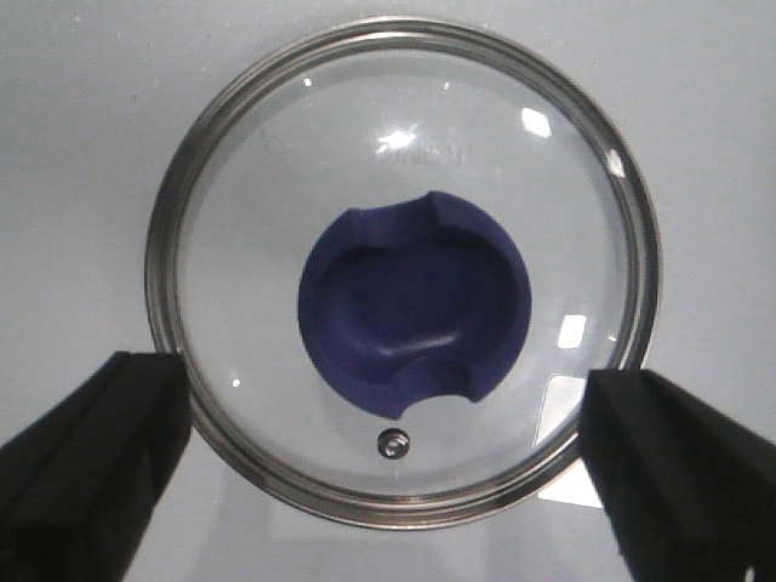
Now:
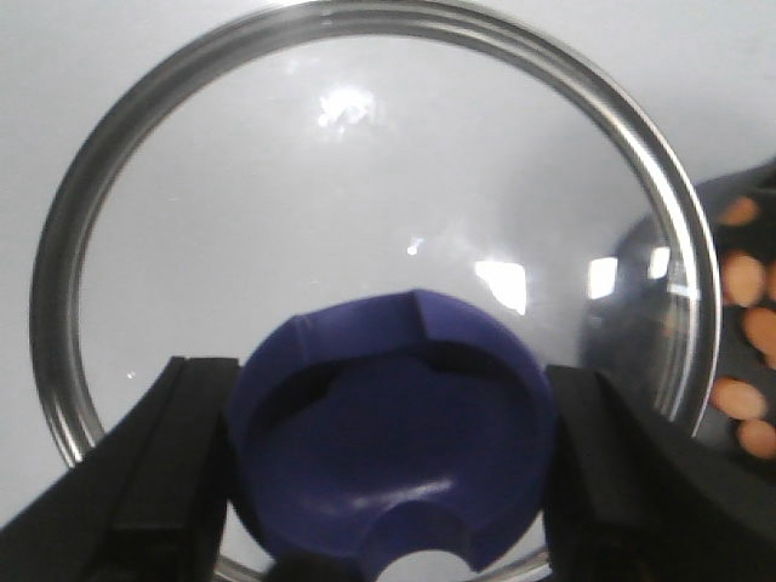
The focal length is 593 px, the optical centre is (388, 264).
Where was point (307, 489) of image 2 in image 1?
moved
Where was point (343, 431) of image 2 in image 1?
moved
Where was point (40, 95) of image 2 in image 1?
out of view
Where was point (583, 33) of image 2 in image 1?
out of view
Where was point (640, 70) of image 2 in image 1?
out of view
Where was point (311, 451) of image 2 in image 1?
moved
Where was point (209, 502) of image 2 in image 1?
on the gripper
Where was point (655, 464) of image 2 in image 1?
on the gripper
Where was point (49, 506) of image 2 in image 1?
on the gripper
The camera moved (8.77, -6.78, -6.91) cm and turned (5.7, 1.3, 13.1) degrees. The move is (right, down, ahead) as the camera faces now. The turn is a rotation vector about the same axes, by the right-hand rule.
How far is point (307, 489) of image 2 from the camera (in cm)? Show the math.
In image 1: it moved, so can't triangulate
Estimated depth ≈ 9.3 cm
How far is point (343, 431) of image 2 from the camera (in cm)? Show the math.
In image 1: it moved, so can't triangulate
Estimated depth ≈ 9.2 cm
